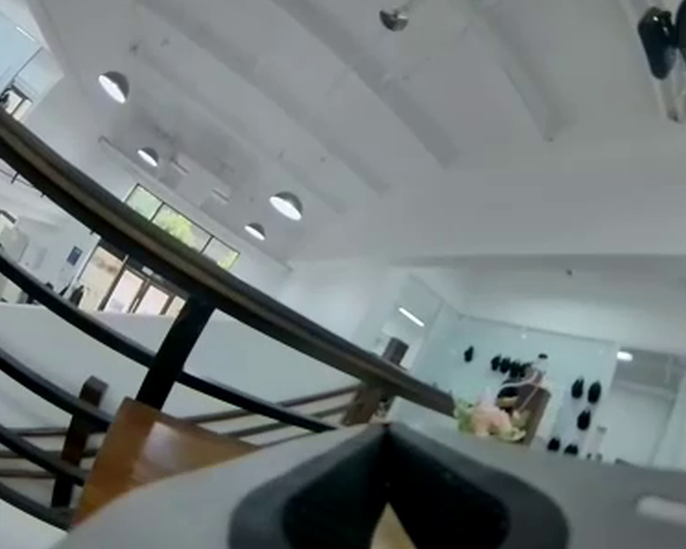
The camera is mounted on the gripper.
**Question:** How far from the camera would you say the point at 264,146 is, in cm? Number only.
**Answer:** 462.2

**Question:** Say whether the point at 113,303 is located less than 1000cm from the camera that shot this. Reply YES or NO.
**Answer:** YES

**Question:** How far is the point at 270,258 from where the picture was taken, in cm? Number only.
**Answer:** 648.5

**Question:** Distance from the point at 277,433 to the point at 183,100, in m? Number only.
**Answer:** 5.438

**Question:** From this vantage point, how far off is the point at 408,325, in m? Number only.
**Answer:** 4.593

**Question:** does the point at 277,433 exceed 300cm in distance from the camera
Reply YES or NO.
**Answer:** NO

